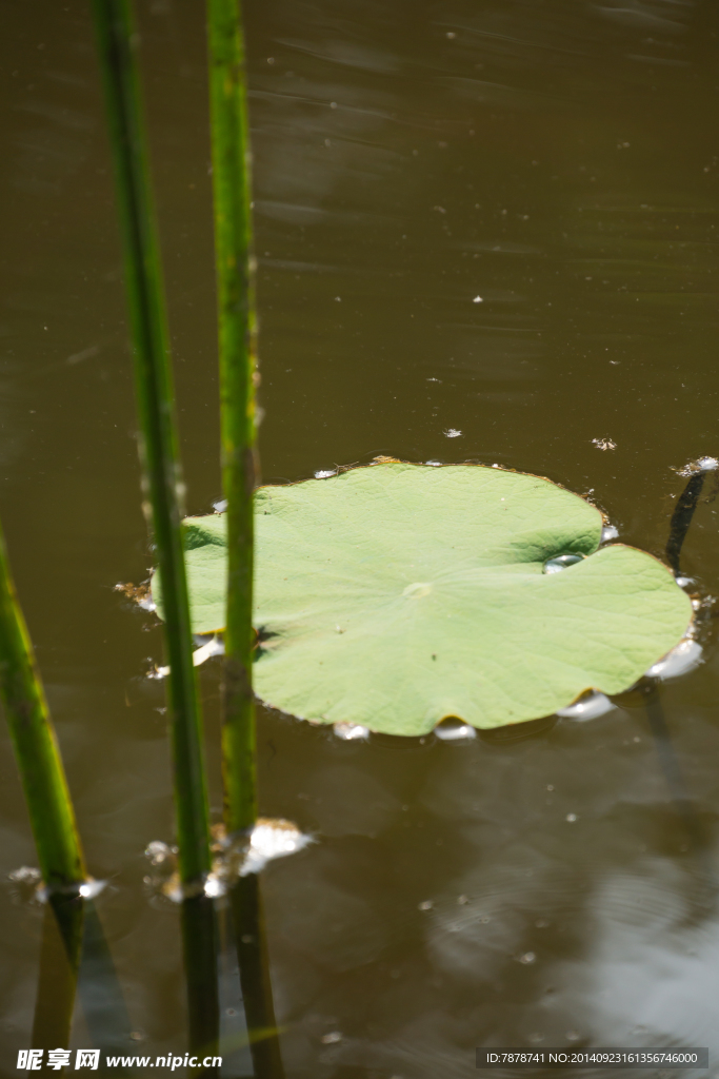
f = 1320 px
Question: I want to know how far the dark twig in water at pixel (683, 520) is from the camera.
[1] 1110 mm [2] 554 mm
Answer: [2] 554 mm

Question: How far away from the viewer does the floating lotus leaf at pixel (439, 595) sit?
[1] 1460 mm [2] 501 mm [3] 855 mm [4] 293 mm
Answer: [2] 501 mm

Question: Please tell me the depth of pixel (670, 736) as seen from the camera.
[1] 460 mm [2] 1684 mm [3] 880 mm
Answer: [1] 460 mm

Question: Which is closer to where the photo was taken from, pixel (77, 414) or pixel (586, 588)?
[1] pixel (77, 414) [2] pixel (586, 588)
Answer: [2] pixel (586, 588)

